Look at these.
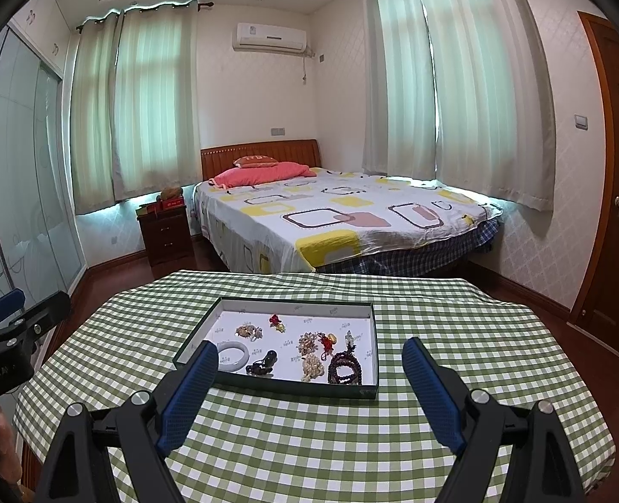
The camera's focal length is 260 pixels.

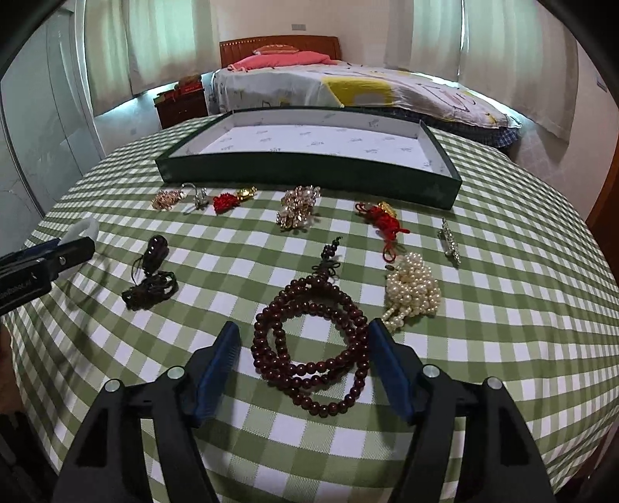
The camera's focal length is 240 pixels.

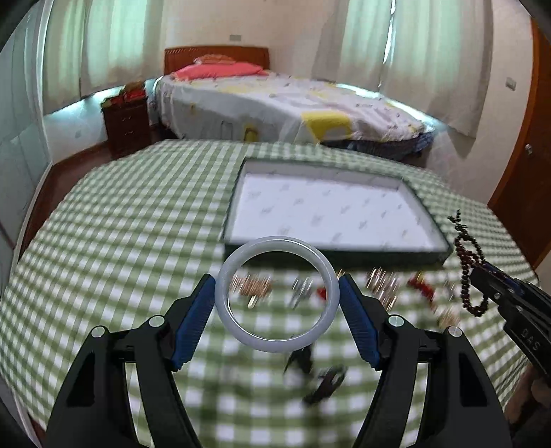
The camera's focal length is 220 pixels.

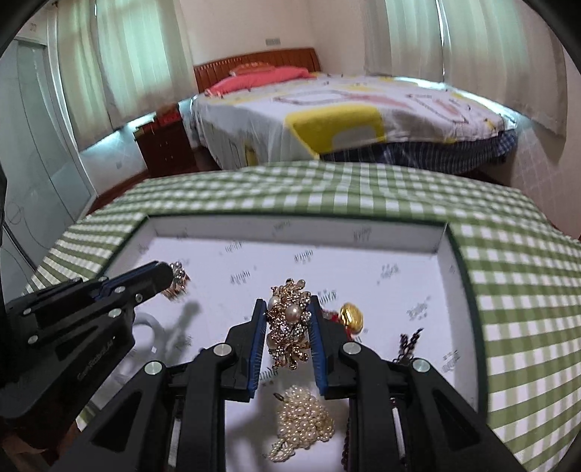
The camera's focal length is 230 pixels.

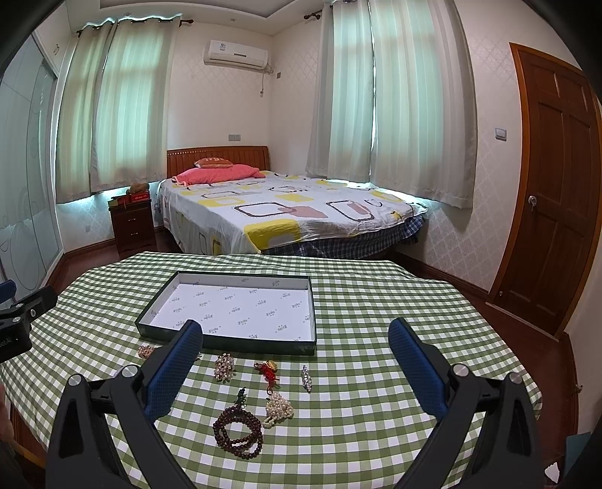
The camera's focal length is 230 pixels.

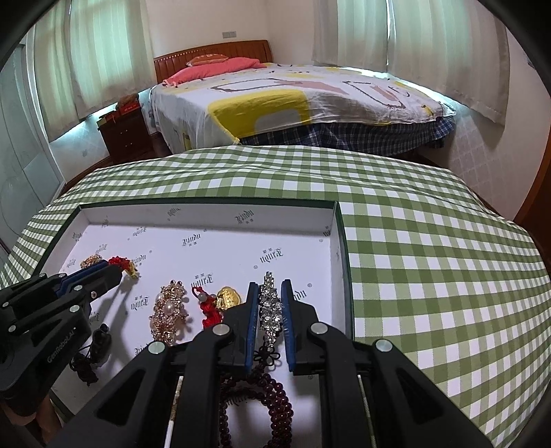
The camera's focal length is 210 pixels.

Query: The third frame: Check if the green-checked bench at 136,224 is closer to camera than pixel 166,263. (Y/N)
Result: N
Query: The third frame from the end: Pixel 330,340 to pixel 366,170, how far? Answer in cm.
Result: 33.9cm
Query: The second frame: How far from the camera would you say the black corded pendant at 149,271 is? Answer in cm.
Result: 15.6cm
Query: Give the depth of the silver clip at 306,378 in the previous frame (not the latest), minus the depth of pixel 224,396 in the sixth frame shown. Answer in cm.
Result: 20.7cm
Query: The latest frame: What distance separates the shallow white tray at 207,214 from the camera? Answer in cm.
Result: 18.6cm
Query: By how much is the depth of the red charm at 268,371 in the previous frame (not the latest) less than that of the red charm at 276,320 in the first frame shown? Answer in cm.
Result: 19.4cm
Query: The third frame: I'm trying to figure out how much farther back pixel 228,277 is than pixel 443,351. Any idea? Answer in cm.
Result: 7.1cm
